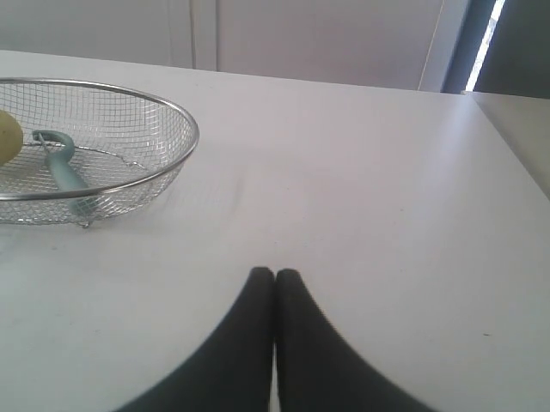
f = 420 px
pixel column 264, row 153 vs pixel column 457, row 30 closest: Pixel column 264, row 153.
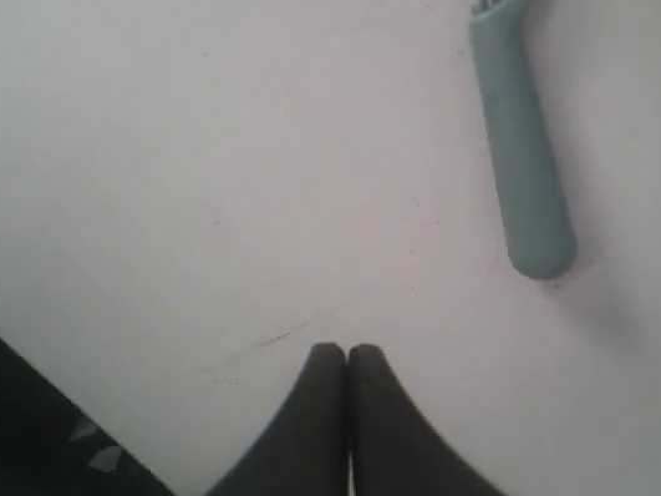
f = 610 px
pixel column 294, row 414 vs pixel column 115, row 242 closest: Pixel column 294, row 414.
